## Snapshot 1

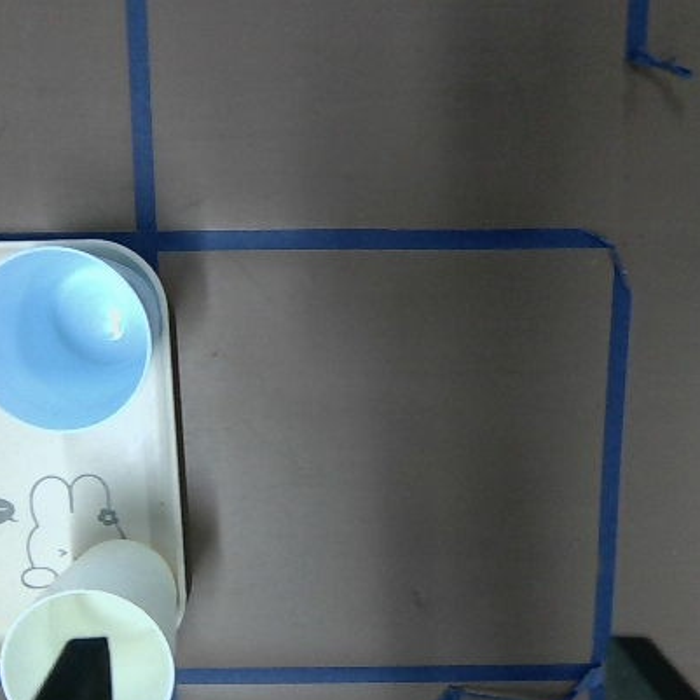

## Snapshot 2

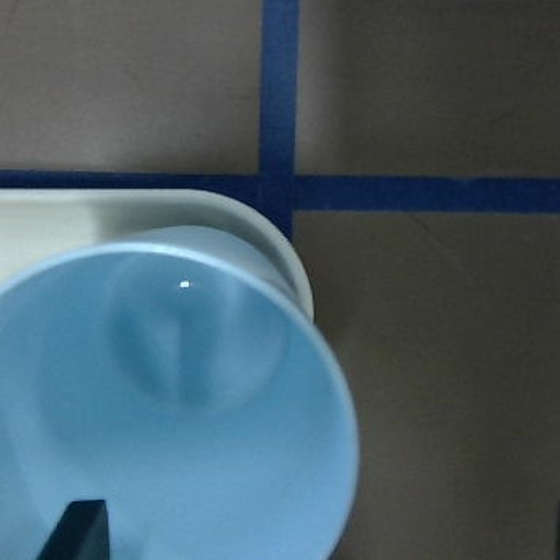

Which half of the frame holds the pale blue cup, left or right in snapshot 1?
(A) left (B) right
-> A
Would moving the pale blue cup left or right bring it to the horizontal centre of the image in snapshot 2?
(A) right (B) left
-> A
